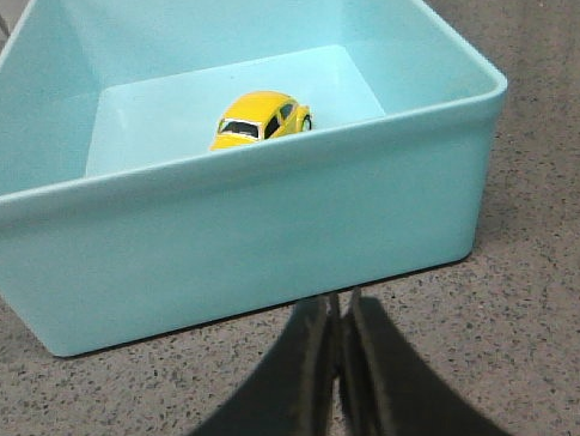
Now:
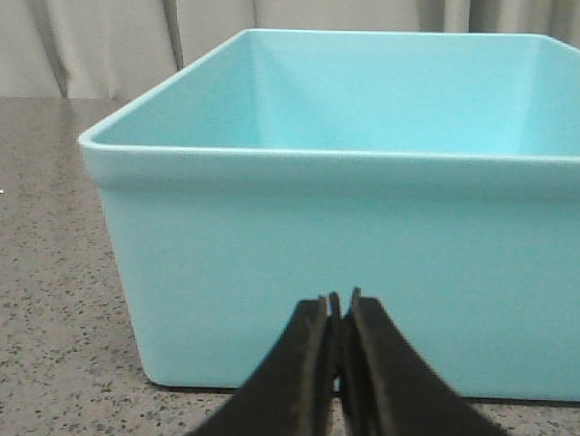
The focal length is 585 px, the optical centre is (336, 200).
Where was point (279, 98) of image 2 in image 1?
[103, 36]
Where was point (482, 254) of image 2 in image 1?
[282, 207]
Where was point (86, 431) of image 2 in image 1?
[16, 410]
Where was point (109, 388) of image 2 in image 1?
[23, 370]
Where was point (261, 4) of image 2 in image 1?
out of view
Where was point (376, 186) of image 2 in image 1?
[183, 183]
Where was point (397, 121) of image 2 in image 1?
[226, 34]
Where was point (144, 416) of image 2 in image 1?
[59, 385]
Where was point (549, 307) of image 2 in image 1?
[343, 227]
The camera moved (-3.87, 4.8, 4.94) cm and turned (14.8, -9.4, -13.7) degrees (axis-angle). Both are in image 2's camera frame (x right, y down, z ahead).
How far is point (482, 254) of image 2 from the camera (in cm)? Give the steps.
Same point in image 1: (282, 207)
Lens distortion: small
Corrected for the turn = (282, 207) rotated by (-14.8, 9.4, 13.7) degrees = (359, 359)
Parallax in x = 359 − 482 = -123 px
Pixels from centre = 359 − 336 = 23 px
Depth = (focal length × move right − pixels from centre × move ahead) / parallax = (585 × (-3.87) − 23 × 4.94) / (-123) = (-2263.95 − 113.62) / (-123) = -2377.57 / (-123) = 19.3 cm
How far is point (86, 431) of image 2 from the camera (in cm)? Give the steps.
Same point in image 1: (16, 410)
Lens distortion: small
Corrected for the turn = (16, 410) rotated by (-14.8, 9.4, 13.7) degrees = (44, 495)
Parallax in y = 495 − 431 = 64 px
Pixels from centre = 495 − 200 = 295 px
Depth = (focal length × move down − pixels from centre × move ahead) / parallax = (585 × 4.8 − 295 × 4.94) / 64 = (2808 − 1457.3) / 64 = 1350.7 / 64 = 21.1 cm
